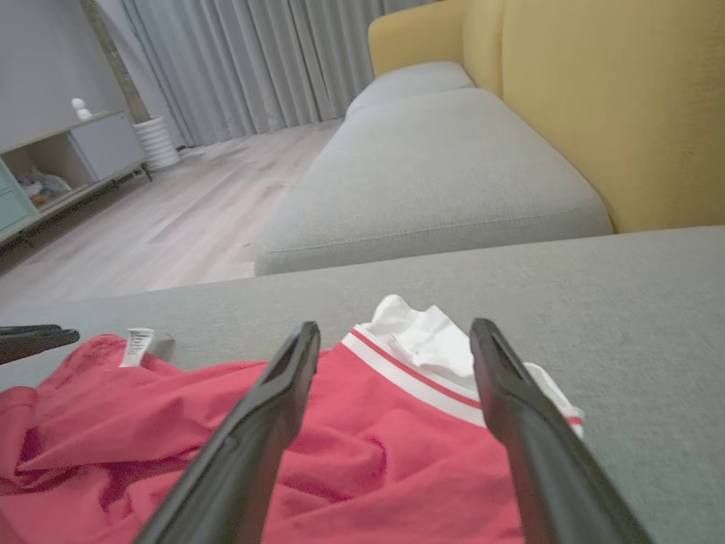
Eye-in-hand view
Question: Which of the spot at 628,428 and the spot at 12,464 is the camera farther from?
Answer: the spot at 12,464

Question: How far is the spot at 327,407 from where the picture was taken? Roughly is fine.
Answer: about 8 inches

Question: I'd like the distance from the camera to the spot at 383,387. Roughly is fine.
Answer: about 9 inches

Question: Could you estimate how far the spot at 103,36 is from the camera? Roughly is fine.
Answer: about 111 inches

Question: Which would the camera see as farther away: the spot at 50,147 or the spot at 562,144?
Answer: the spot at 50,147

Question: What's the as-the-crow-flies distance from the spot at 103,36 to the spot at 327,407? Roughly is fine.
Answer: about 143 inches

